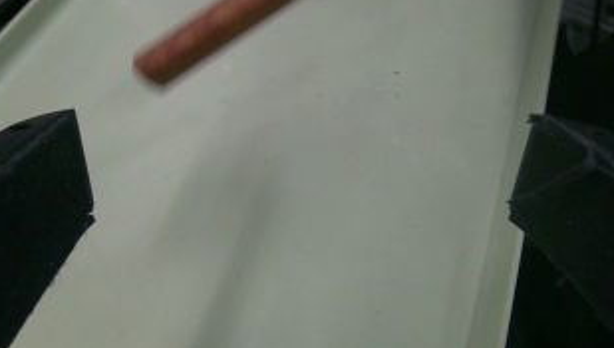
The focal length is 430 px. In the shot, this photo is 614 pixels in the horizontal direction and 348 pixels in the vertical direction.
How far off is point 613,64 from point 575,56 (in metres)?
0.021

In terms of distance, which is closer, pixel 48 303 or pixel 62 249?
pixel 62 249

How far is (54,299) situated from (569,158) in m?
0.180

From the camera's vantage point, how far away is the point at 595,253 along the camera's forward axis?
0.072 metres

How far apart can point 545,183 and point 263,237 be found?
129 millimetres

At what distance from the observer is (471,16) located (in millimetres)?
271

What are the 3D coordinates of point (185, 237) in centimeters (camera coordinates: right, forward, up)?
(-5.4, 18.6, -2.8)

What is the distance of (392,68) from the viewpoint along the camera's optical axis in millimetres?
244

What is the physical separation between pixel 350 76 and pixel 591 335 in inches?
6.63

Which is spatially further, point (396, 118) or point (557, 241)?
point (396, 118)

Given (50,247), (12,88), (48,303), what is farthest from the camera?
(12,88)

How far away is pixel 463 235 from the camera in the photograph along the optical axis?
0.209 m

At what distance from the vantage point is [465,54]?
0.843ft

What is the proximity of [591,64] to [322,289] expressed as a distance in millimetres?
213

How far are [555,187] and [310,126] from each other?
14.9 cm

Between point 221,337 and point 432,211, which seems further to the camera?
point 432,211

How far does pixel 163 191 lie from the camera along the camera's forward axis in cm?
19.3

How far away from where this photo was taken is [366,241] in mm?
200

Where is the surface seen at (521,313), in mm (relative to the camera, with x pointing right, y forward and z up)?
(100, 210, -65)

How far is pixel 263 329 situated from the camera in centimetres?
17.6

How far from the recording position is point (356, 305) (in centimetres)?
18.7

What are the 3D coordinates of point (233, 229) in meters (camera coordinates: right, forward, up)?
(-0.033, 0.191, -0.025)

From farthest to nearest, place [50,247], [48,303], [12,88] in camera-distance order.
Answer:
[12,88] → [48,303] → [50,247]
